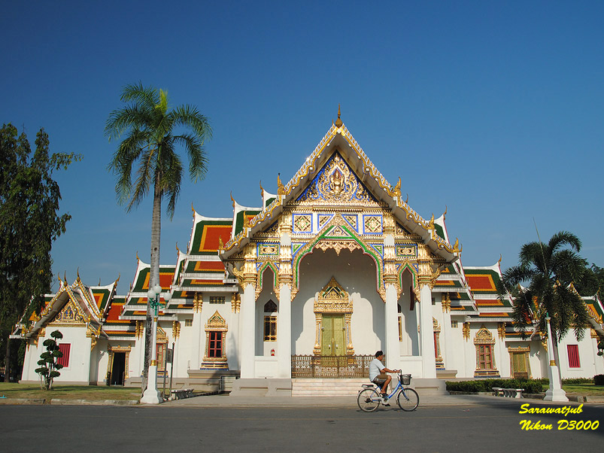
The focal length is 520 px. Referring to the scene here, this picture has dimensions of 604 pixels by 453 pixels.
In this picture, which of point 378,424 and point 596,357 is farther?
point 596,357

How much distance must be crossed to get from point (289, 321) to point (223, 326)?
248 inches

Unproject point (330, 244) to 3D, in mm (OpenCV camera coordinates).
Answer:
(956, 615, 17467)

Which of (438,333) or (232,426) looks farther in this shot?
(438,333)

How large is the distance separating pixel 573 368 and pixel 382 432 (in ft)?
78.5

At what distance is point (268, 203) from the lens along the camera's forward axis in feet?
81.6

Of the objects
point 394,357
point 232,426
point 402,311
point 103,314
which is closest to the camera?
point 232,426

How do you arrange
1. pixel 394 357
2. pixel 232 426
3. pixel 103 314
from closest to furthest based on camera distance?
pixel 232 426, pixel 394 357, pixel 103 314

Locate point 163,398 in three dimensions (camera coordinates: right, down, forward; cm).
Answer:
(-369, 458, 1408)

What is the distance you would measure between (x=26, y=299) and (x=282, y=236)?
8.87m

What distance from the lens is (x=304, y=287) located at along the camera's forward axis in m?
19.8

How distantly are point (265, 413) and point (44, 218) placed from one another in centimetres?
1154

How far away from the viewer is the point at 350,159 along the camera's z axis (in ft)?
60.0

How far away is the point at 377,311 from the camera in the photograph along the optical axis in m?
19.6

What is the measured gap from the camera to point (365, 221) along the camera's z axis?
17922 mm

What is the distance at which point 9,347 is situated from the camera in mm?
33416

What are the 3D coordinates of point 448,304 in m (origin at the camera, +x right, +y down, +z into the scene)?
(6.60, 3.50, 23.46)

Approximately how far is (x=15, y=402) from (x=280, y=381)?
714 centimetres

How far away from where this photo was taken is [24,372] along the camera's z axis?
87.3ft

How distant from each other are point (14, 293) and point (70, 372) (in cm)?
995

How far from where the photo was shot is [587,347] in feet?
90.8

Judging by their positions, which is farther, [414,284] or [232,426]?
[414,284]

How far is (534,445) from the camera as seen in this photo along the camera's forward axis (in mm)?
6410
